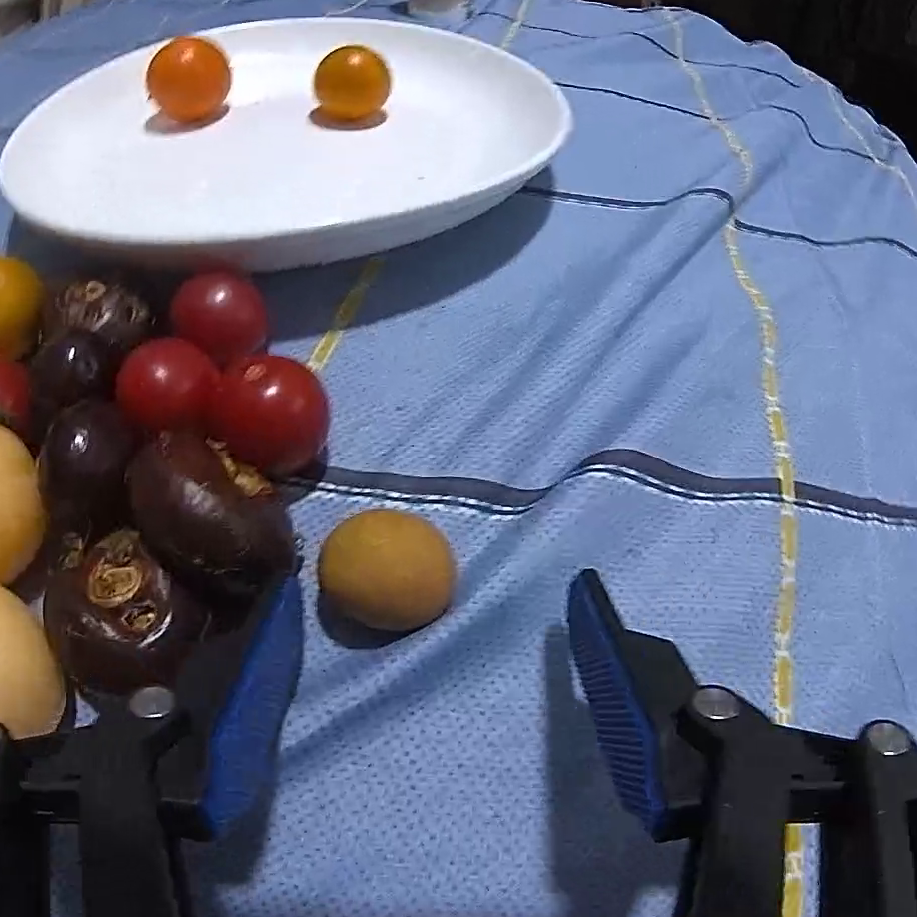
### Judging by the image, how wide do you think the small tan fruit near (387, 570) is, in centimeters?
2.8 cm

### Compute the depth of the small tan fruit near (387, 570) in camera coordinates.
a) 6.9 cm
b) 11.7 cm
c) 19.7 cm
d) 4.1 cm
b

